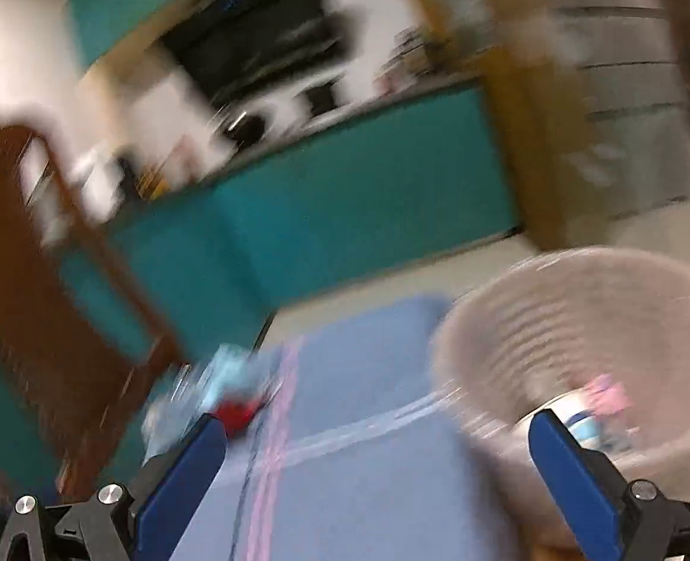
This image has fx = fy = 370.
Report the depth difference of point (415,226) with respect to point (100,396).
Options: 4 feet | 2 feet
4 feet
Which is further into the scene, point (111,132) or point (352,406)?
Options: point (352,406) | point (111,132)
point (111,132)
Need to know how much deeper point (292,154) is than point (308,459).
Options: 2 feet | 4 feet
4 feet
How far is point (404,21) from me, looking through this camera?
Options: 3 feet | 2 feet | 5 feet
5 feet
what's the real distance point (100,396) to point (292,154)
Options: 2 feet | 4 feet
4 feet
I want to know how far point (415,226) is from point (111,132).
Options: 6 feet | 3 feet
6 feet
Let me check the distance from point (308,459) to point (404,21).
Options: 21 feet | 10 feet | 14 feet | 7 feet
7 feet
